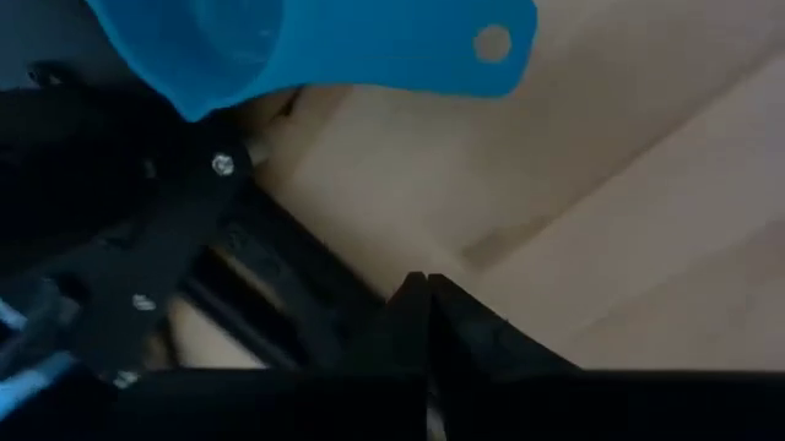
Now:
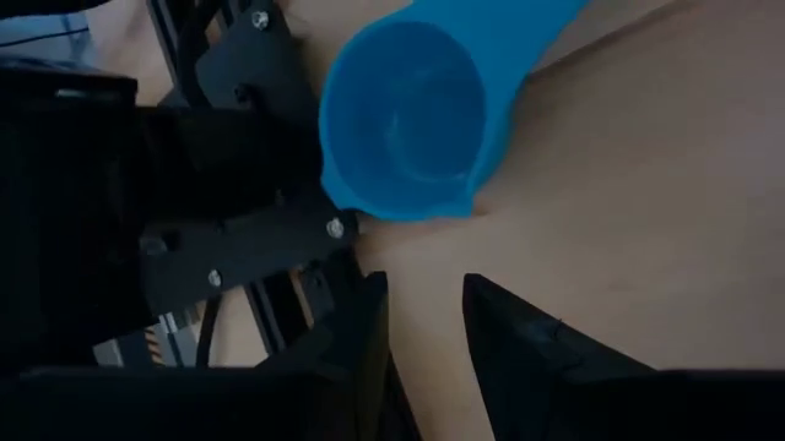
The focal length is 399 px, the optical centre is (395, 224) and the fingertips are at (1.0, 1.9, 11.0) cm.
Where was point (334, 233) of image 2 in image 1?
[222, 170]
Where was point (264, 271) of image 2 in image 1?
[185, 260]
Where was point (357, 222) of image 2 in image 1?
[246, 150]
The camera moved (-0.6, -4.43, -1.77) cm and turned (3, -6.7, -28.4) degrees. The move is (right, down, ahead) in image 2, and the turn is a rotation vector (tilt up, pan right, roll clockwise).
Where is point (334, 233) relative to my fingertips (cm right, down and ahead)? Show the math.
In image 1: (222, 170)
Lens distortion: small
Corrected for the turn = (222, 170) rotated by (-3, 6.7, 28.4) degrees = (313, 131)
Disparity in y = 131 - 233 = -102 px
Pixels from centre = 131 - 224 = -93 px
Depth = (focal length * move down - pixels from centre * move ahead) / disparity = (399 * (-4.43) - (-93) * (-1.77)) / (-102) = (-1767.57 - 164.61) / (-102) = -1932.18 / (-102) = 18.9 cm
Right of the camera = (x - centre x) * depth / focal length = (334 - 395) * 18.9 / 399 = -2.9 cm
Down from the camera = (y - centre y) * depth / focal length = (233 - 224) * 18.9 / 399 = 0.4 cm
Offset = (right, down, depth) - fingertips = (-2.9, 0.4, 18.9) - (1.0, 1.9, 11.0) = (-3.9, -1.5, 7.9) cm
Would the fingertips close on that exact spot? no
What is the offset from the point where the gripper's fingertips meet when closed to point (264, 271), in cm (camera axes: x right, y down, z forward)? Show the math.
In image 1: (185, 260)
Lens distortion: small
Corrected for the turn = (185, 260) rotated by (-3, 6.7, 28.4) degrees = (243, 190)
Disparity in y = 190 - 271 = -81 px
Pixels from centre = 190 - 224 = -34 px
Depth = (focal length * move down - pixels from centre * move ahead) / disparity = (399 * (-4.43) - (-34) * (-1.77)) / (-81) = (-1767.57 - 60.18) / (-81) = -1827.75 / (-81) = 22.6 cm
Right of the camera = (x - centre x) * depth / focal length = (264 - 395) * 22.6 / 399 = -7.4 cm
Down from the camera = (y - centre y) * depth / focal length = (271 - 224) * 22.6 / 399 = 2.7 cm
Offset = (right, down, depth) - fingertips = (-7.4, 2.7, 22.6) - (1.0, 1.9, 11.0) = (-8.4, 0.8, 11.6) cm
Would the fingertips close on that exact spot? no
